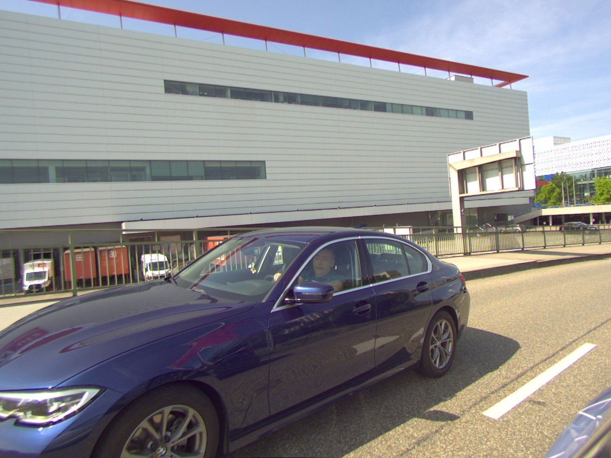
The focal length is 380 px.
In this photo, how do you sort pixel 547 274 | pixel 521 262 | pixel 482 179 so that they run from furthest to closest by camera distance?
pixel 482 179, pixel 521 262, pixel 547 274

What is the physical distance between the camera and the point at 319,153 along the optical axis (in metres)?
55.1

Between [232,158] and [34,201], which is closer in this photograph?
[34,201]

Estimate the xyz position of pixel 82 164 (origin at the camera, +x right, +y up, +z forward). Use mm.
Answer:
(-24313, 6740, 40008)

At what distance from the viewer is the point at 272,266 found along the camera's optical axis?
4.25 m

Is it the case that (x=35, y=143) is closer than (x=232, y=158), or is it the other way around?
(x=35, y=143)

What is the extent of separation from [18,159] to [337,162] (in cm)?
3935

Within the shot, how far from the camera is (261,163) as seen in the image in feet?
169

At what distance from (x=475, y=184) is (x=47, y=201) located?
40.4 m

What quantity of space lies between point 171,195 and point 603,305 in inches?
1706

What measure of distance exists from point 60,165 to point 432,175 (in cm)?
5520

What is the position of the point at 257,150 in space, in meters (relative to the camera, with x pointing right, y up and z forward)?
(-6.43, 10.11, 50.27)

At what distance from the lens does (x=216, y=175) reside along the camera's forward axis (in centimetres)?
5330

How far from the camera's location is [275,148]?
5160cm

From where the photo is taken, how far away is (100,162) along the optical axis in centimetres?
4118

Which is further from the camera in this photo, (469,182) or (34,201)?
(34,201)

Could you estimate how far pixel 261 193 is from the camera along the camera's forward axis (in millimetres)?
50461

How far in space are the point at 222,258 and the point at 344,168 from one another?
2147 inches

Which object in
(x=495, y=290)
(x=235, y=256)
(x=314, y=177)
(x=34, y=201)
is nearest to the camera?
(x=235, y=256)

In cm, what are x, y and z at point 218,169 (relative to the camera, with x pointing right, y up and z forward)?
(-1109, 726, 4738)

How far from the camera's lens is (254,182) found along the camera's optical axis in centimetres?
5000

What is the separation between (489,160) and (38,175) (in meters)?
41.7

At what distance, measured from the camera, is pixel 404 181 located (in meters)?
63.2
